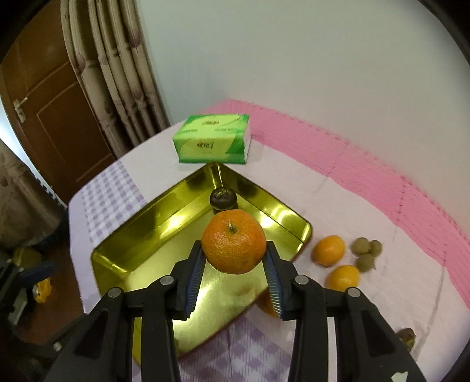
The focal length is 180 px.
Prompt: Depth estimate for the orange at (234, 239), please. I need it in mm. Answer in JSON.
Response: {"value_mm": 97}

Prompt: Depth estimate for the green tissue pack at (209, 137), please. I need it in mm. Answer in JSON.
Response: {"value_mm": 289}

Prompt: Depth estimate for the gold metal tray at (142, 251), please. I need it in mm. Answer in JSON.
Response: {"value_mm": 231}

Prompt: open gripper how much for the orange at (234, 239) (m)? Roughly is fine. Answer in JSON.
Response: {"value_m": 0.04}

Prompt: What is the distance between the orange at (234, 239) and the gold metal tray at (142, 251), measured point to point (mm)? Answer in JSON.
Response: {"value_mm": 196}

